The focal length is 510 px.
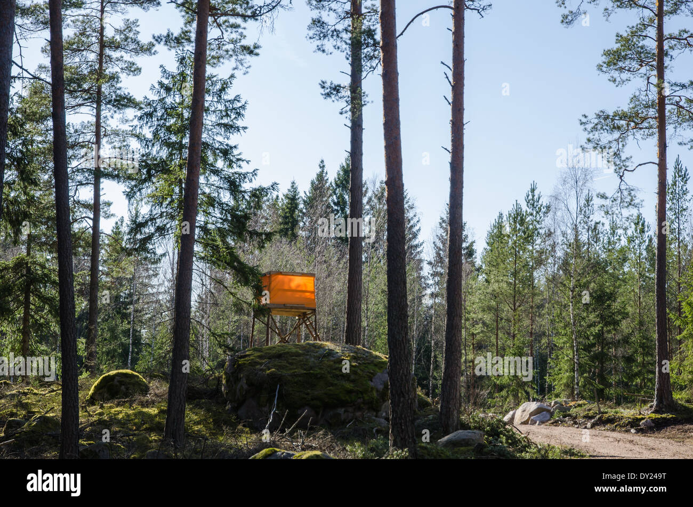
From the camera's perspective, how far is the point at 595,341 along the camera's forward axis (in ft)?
82.8

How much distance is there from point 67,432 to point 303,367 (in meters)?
4.51

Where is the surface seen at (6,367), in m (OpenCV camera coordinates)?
(-9.84, 3.28, 14.76)

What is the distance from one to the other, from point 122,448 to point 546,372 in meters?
42.3

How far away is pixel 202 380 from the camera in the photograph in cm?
1352

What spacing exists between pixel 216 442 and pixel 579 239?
19.9m

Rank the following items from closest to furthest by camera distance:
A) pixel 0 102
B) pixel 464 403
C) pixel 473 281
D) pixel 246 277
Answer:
pixel 0 102
pixel 246 277
pixel 464 403
pixel 473 281

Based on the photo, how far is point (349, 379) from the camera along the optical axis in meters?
10.6

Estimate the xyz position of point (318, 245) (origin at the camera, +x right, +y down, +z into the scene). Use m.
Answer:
(-1.64, -0.47, 29.84)

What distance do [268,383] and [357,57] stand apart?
846 cm

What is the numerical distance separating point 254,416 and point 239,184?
5.67 metres

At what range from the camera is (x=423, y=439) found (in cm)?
880

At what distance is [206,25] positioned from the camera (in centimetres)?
1009

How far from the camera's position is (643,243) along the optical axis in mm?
34281

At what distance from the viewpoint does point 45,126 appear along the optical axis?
647 inches

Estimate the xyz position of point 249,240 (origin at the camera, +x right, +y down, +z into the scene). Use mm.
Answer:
(-2496, -344, 13164)

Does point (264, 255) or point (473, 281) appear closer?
point (264, 255)

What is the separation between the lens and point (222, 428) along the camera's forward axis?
33.0ft

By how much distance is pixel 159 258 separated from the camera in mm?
13430

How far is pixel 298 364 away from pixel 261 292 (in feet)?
7.95

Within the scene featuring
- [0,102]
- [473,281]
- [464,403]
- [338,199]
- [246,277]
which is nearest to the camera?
[0,102]

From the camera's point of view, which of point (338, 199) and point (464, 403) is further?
point (338, 199)
